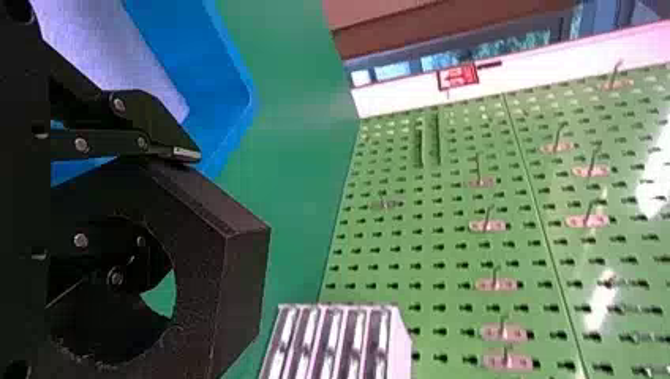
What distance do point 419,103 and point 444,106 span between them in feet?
0.840

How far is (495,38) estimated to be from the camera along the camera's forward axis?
10.971 ft

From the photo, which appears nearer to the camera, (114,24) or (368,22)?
(114,24)

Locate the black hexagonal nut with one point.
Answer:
(240, 277)

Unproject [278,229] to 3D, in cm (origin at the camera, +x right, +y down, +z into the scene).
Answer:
(-11.2, 7.3, 66.6)

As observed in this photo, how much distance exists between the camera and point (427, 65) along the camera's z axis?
138.71 inches

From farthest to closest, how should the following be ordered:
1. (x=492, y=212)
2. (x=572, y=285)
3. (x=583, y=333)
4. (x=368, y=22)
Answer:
(x=368, y=22)
(x=492, y=212)
(x=572, y=285)
(x=583, y=333)

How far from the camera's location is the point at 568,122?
0.941 metres

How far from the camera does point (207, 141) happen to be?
15.50 inches

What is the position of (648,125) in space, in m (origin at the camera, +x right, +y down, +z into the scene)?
(0.781, -0.168, 0.845)

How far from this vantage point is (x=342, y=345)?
538 millimetres

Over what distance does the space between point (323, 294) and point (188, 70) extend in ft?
1.858

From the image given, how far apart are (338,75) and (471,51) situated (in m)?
2.875

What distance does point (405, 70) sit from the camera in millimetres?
3563

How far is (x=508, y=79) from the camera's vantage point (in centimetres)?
134.1

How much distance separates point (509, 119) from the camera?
1.027 m

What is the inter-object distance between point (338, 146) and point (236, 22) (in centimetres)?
50.1

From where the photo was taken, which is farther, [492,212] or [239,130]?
[492,212]
